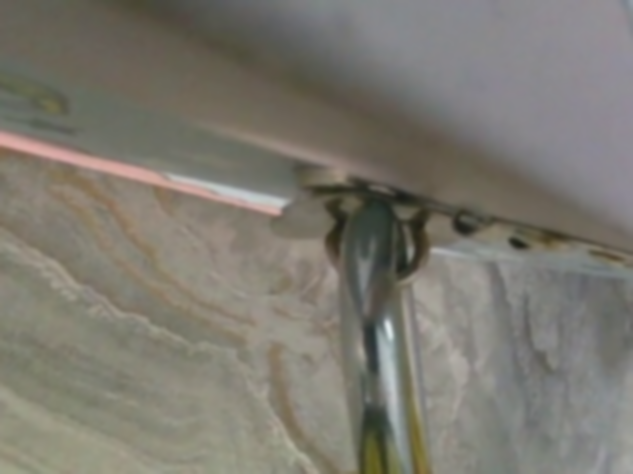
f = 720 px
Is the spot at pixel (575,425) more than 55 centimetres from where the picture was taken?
Nope.
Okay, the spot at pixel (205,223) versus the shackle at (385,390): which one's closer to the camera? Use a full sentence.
Checking the spot at pixel (205,223) against the shackle at (385,390), the one with less depth is the shackle at (385,390).
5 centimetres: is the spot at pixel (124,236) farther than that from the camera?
Yep.
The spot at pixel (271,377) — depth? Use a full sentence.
In camera coordinates, the spot at pixel (271,377) has a depth of 12.9 centimetres.
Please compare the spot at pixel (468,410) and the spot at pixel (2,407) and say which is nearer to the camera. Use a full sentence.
For the spot at pixel (468,410) versus the spot at pixel (2,407), closer to the camera is the spot at pixel (2,407).
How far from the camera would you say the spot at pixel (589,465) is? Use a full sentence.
The picture puts the spot at pixel (589,465) at a depth of 27.1 centimetres.
